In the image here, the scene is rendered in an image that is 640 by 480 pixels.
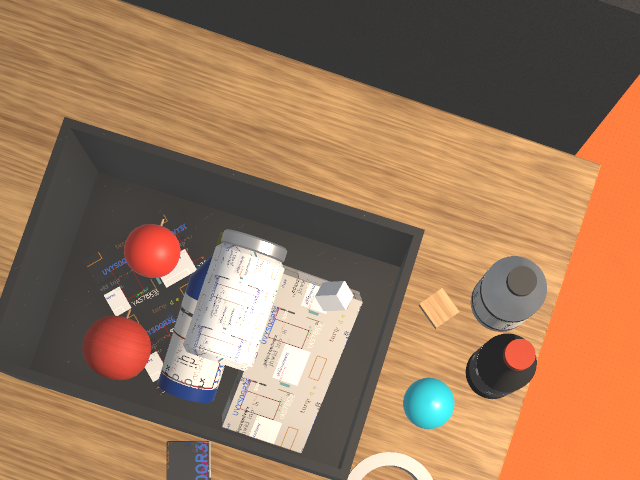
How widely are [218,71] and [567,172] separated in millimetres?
419

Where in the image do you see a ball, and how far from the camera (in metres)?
[428,403], 1.683 metres

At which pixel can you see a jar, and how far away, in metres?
(236, 300), 1.560 metres

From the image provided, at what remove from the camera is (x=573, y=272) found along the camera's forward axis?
258.2 centimetres

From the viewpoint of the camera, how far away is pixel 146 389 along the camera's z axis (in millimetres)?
1735

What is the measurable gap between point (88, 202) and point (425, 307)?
1.317ft

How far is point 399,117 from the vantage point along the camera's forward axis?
1.792 m

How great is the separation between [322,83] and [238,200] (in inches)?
8.31

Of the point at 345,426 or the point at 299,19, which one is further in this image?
the point at 299,19

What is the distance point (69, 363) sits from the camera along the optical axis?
1.739 m

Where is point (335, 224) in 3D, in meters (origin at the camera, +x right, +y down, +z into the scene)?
(0.016, -0.016, 1.625)

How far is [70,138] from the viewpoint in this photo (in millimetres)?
1579

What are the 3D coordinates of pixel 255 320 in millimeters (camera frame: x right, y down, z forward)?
(-65, 81, 1569)

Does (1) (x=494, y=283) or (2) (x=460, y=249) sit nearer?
(1) (x=494, y=283)

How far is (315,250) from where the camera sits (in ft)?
5.784

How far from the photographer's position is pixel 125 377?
1665 millimetres

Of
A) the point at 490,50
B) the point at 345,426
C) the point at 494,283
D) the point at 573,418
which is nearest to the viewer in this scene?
the point at 494,283

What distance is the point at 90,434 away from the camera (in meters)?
1.730

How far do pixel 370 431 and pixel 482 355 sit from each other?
19.5 cm
